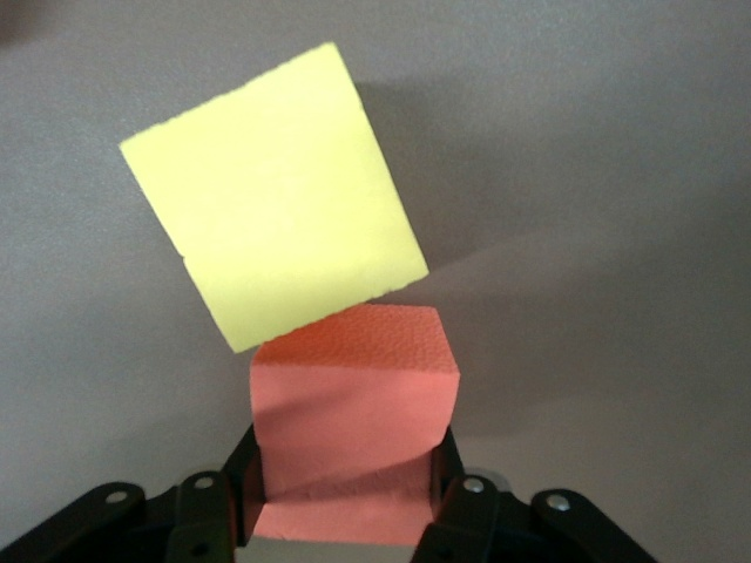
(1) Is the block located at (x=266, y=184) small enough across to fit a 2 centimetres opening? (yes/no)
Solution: no
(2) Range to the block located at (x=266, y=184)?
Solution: Somewhere near 11.2 centimetres.
